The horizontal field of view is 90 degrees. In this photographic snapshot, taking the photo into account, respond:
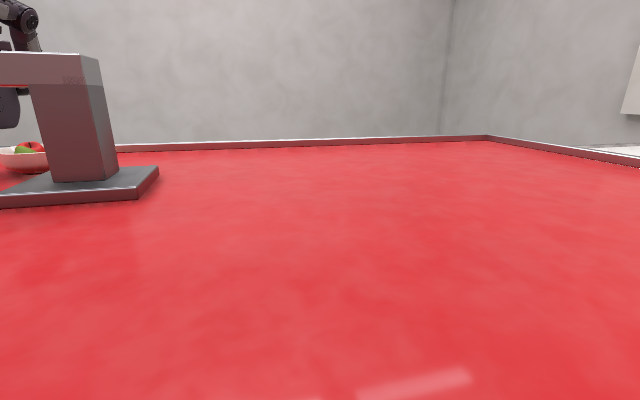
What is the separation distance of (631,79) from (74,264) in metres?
3.36

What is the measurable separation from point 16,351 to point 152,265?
0.404 ft

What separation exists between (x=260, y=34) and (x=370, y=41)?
1370 mm

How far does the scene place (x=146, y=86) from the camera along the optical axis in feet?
11.68

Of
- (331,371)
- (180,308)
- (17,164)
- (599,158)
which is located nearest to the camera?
(331,371)

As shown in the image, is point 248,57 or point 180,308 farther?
point 248,57

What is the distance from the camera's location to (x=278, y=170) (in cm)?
75.6

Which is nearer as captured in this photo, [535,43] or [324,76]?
[535,43]

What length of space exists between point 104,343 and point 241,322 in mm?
96

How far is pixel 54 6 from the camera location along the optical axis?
3155mm

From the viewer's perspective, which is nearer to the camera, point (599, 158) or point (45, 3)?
point (599, 158)

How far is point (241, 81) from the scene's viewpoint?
149.17 inches

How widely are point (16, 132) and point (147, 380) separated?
14.866 feet

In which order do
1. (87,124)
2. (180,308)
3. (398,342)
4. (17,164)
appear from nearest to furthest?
(398,342) → (180,308) → (87,124) → (17,164)

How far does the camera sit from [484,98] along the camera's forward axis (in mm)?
3778

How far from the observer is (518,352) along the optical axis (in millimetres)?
223

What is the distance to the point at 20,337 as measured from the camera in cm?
23.4

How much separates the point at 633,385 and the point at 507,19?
4.19m

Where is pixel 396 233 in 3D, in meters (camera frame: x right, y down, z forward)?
(0.099, 0.044, 0.415)

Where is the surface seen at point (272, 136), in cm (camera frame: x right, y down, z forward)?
(-60.7, -81.1, 407.6)

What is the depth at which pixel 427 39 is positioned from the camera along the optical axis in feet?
13.79

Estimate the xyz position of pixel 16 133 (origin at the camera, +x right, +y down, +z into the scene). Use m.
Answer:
(-3.223, -0.706, 3.389)

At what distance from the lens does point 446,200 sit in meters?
0.55
